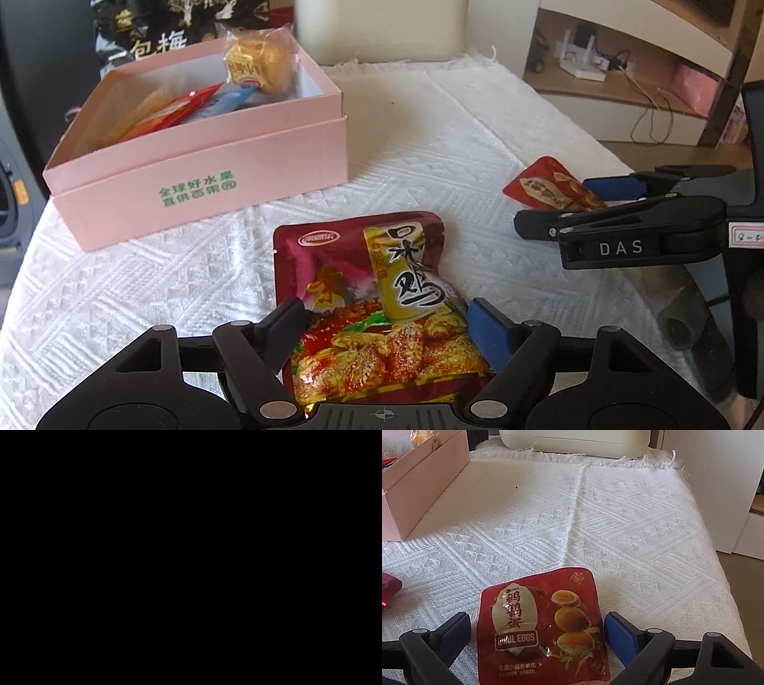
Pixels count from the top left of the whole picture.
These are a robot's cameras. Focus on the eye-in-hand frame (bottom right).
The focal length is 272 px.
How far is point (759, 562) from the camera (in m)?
0.94
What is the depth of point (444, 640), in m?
0.10
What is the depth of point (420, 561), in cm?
21.0
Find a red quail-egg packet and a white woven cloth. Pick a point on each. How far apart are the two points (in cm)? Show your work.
Red quail-egg packet: pixel (542, 629), depth ≈ 12.8 cm
White woven cloth: pixel (606, 511), depth ≈ 26.5 cm
Difference across the image ≈ 10.3 cm
Depth difference = 26.5 − 12.8 = 13.7 cm
Straight-line distance = √(difference across the image² + depth difference²) = √(10.3² + 13.7²) = 17.1 cm
